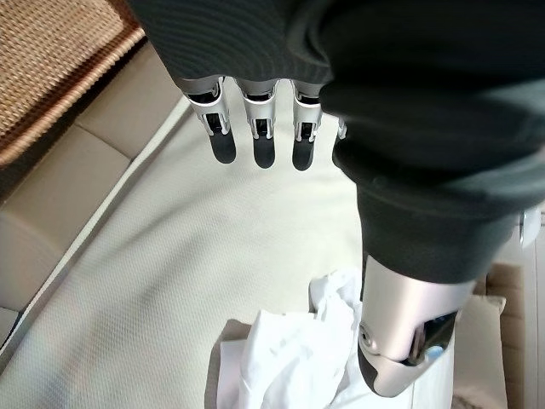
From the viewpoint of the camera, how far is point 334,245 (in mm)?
387

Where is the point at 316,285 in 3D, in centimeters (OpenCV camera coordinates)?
(4.5, 8.4, 35.3)

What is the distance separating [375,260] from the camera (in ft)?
0.22

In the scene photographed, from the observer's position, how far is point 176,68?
0.09 meters

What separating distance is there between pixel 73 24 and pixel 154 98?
16.7 centimetres

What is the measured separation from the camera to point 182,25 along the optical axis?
0.07 m

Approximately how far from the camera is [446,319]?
0.212 ft

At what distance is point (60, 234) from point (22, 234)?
0.03 m

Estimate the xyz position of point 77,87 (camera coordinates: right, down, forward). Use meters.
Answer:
(-0.242, -0.158, 0.311)

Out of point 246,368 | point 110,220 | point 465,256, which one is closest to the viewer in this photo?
point 465,256

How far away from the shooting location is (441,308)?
0.206 ft

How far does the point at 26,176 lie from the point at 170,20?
0.36 metres

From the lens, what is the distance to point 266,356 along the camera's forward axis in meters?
0.25

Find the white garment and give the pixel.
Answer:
(289,357)

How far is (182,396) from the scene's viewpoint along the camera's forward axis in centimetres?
24.1

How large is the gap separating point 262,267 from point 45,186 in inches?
10.52

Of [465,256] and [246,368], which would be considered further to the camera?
[246,368]
